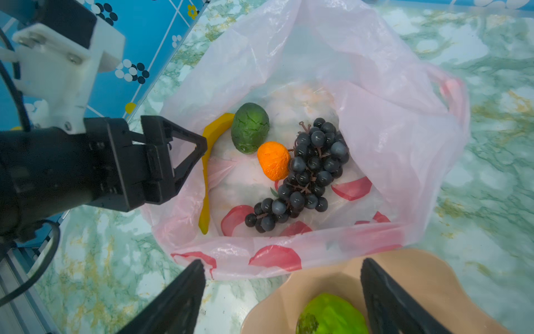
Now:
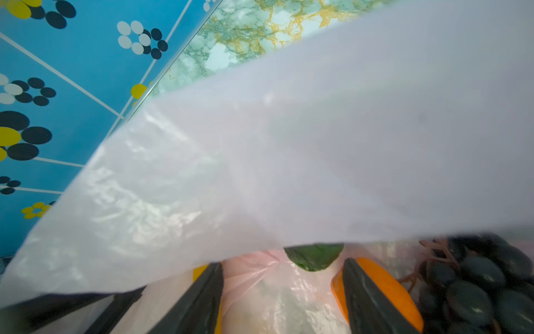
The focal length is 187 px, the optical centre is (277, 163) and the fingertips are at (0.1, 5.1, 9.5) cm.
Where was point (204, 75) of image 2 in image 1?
[178, 85]
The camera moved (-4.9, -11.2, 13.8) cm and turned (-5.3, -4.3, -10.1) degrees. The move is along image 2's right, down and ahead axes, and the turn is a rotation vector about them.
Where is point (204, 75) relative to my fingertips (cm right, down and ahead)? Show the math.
In image 1: (178, 85)
Lens distortion: small, but non-square pixels can throw off triangulation
Estimated depth ≈ 26.6 cm
Right of the camera ≈ -10.4 cm
Down from the camera ≈ -11.8 cm
Offset = (right, down, depth) − fingertips = (-10.4, -11.8, 26.6) − (0.1, 5.1, 9.5) = (-10.5, -16.9, 17.1) cm
Between the fingers? no
